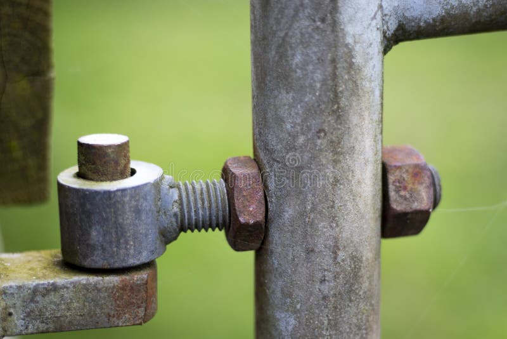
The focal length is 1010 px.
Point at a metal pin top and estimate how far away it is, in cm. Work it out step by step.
Position in the image: (103, 157)
Endpoints: (77, 155), (130, 159)
Size in pixels = √((130 - 77)² + (159 - 155)²) = 53 px
Physical size ≈ 1.9 cm
Distance from the camera = focal length × physical size / size in pixels = 1010 × 1.9 / 53 = 36.2 cm
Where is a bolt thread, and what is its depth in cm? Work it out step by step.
Position in the image: (203, 206)
Endpoints: (201, 181), (205, 230)
Size in pixels = √((205 - 201)² + (230 - 181)²) = 49 px
Physical size ≈ 1.9 cm
Distance from the camera = focal length × physical size / size in pixels = 1010 × 1.9 / 49 = 39.2 cm
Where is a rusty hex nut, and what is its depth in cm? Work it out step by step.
Position in the image: (244, 203)
Endpoints: (241, 157), (248, 250)
Size in pixels = √((248 - 241)² + (250 - 157)²) = 93 px
Physical size ≈ 3.5 cm
Distance from the camera = focal length × physical size / size in pixels = 1010 × 3.5 / 93 = 38.0 cm
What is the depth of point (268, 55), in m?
0.362
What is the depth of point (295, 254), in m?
0.372
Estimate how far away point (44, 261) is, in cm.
38.5
